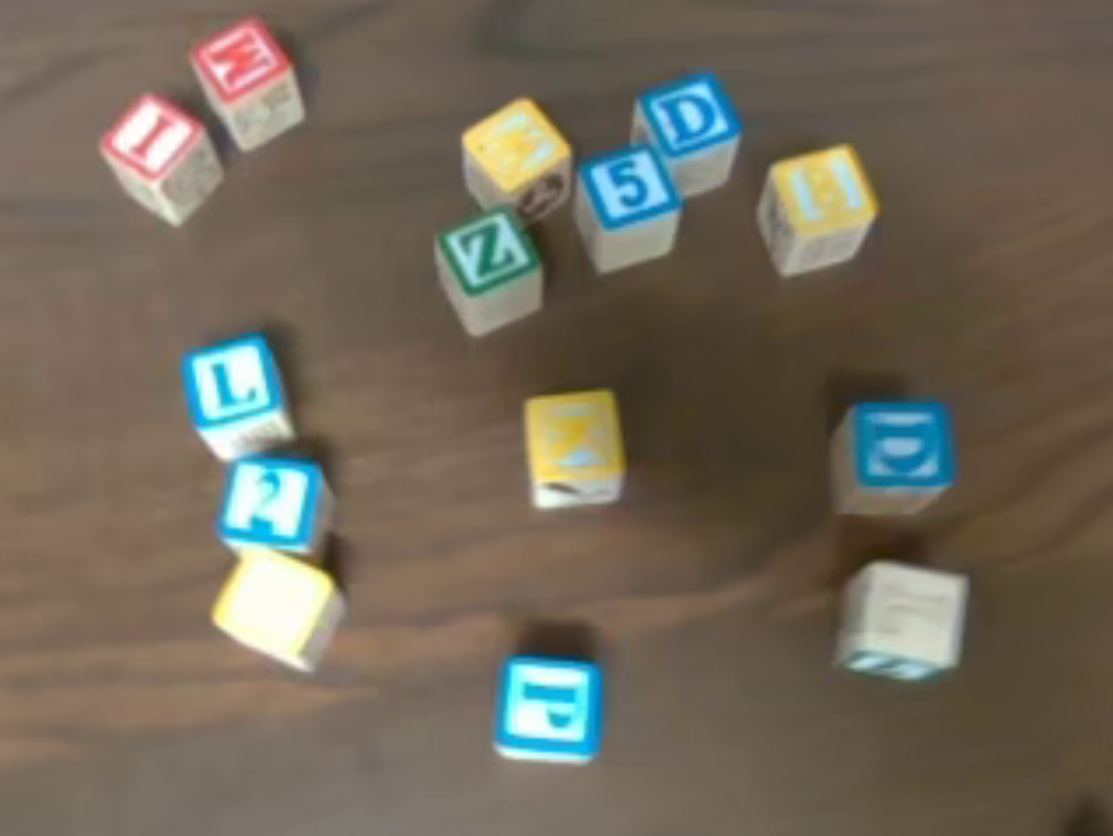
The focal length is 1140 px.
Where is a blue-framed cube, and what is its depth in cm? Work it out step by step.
Position in the image: (547, 687)
Endpoints: (498, 708), (600, 708)
Size in pixels = 600 − 498 = 102 px
Physical size ≈ 3.2 cm
Distance from the camera = focal length × physical size ÷ size in pixels = 1140 × 3.2 ÷ 102 = 35.8 cm
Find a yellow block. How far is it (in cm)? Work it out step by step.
Position in the image: (827, 201)
Endpoints: (781, 204), (869, 181)
Size in pixels = √((869 − 781)² + (204 − 181)²) = 91 px
Physical size ≈ 3.3 cm
Distance from the camera = focal length × physical size ÷ size in pixels = 1140 × 3.3 ÷ 91 = 41.3 cm
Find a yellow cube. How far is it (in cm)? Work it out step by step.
Position in the image: (572, 421)
Endpoints: (570, 393), (580, 501)
Size in pixels = √((580 − 570)² + (501 − 393)²) = 108 px
Physical size ≈ 3.7 cm
Distance from the camera = focal length × physical size ÷ size in pixels = 1140 × 3.7 ÷ 108 = 39.1 cm
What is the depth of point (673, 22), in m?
0.46
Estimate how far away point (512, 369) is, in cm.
42.5
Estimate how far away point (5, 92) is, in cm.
46.6
